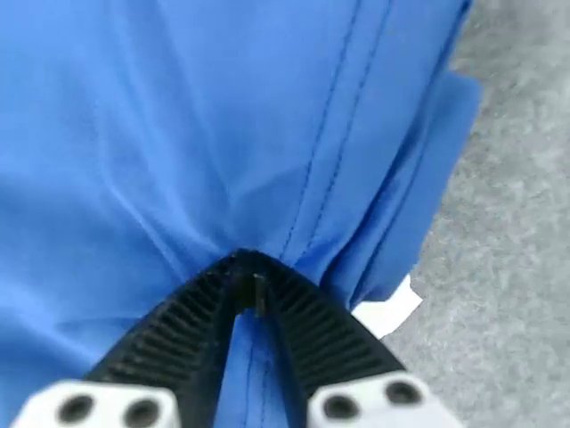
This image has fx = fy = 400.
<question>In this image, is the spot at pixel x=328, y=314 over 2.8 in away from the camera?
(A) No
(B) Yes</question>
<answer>B</answer>
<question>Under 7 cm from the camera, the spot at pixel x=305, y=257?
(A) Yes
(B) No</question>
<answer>B</answer>
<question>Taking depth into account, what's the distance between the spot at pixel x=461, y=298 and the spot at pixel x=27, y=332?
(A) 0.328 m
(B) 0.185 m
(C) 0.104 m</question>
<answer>B</answer>
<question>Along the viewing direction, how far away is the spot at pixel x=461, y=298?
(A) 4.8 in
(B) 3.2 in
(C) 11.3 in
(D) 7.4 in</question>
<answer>D</answer>
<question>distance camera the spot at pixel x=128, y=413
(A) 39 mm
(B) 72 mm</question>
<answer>B</answer>
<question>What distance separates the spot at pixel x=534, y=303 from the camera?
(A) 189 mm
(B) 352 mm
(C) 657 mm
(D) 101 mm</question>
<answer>A</answer>
